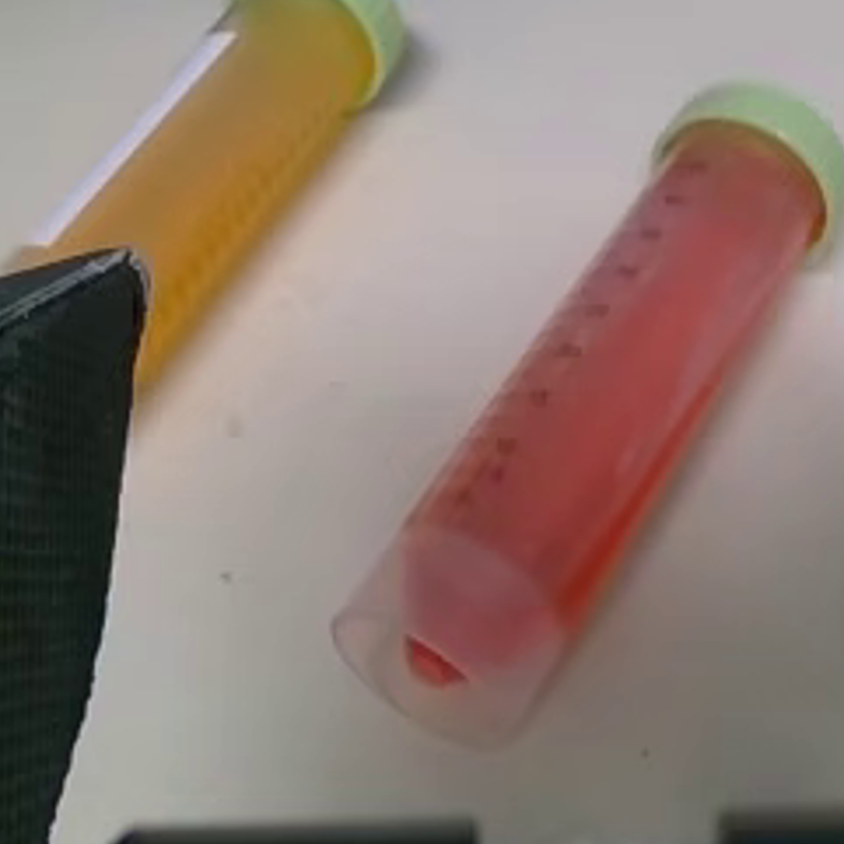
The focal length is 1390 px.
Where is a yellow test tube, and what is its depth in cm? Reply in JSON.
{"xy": [306, 43], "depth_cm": 24.7}
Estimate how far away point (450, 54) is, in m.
0.286
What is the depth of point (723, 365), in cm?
21.4
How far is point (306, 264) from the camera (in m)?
0.243
